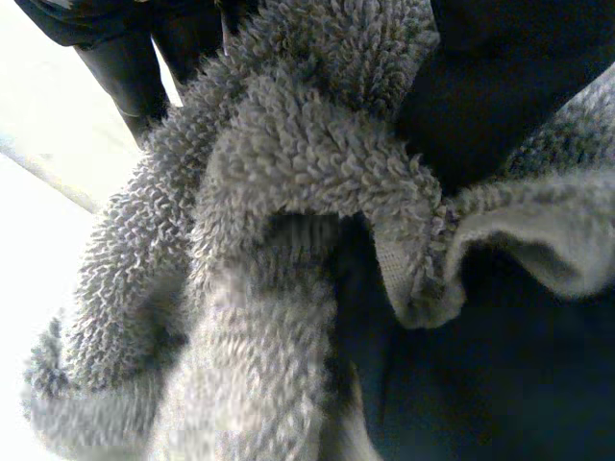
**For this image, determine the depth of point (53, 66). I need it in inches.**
Close to 17.7 in.

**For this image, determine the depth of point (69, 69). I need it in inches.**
Close to 17.8 in.

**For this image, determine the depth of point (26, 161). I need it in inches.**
Close to 18.1 in.

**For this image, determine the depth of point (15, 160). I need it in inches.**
Close to 18.0 in.

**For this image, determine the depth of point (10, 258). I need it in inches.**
Close to 17.6 in.

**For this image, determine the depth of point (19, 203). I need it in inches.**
Close to 17.7 in.

